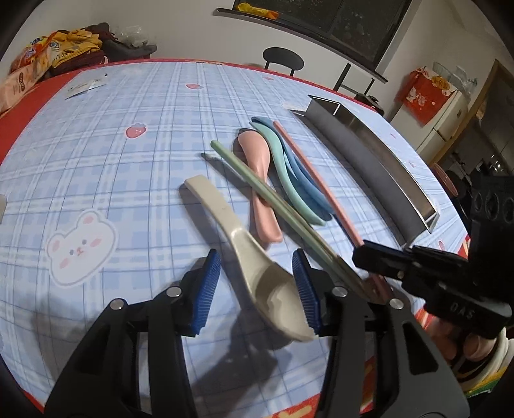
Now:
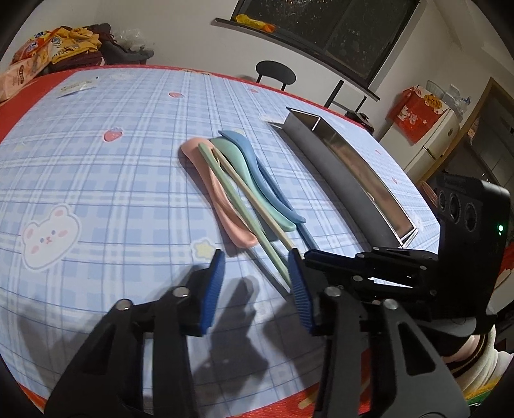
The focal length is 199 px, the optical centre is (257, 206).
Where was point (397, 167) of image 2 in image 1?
[412, 150]
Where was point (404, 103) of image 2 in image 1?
[412, 85]
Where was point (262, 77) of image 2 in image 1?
[270, 64]
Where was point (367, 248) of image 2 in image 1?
[396, 232]
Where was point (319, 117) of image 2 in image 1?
[338, 104]
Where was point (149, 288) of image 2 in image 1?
hidden
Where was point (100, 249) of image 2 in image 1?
[144, 255]
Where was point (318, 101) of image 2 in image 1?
[327, 85]
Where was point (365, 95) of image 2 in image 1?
[373, 78]
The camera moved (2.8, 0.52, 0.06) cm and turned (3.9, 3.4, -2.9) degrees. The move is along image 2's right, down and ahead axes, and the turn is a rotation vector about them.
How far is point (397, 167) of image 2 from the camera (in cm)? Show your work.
In image 1: (412, 150)
Lens distortion: too large to triangulate
Estimated depth ≈ 56.9 cm
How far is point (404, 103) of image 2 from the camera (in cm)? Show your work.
In image 1: (412, 85)
Lens distortion: too large to triangulate
Estimated depth ≈ 137.5 cm
